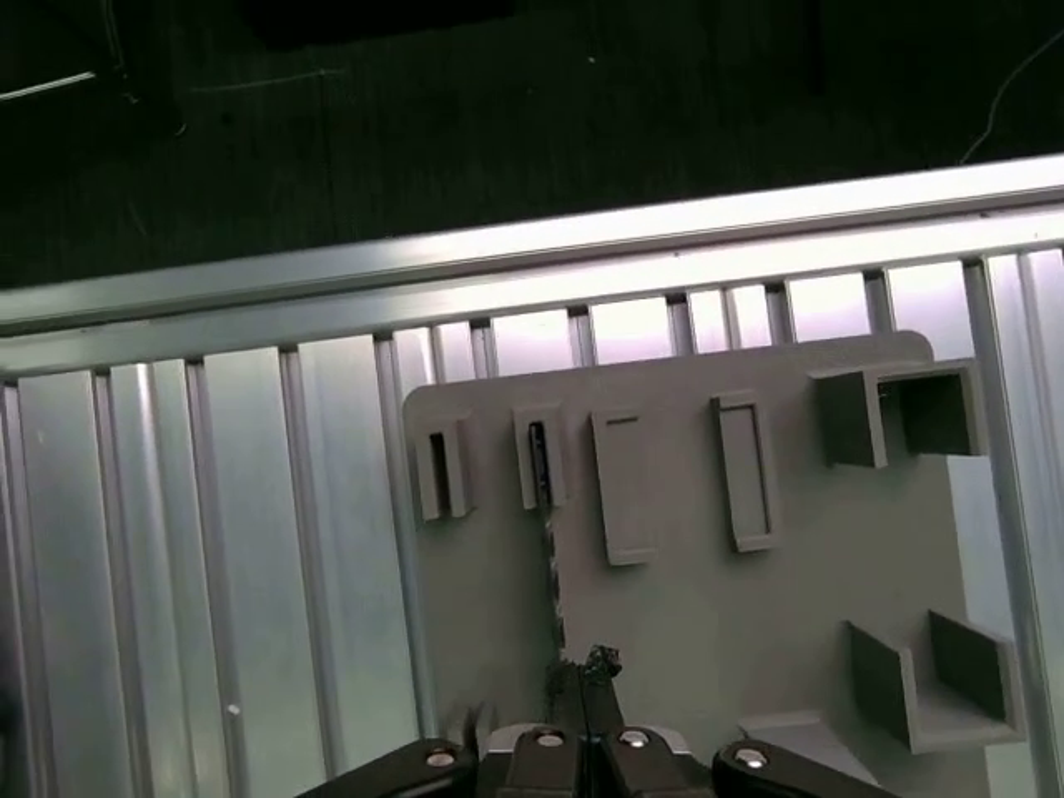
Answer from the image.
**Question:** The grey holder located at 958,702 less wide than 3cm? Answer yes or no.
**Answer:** No.

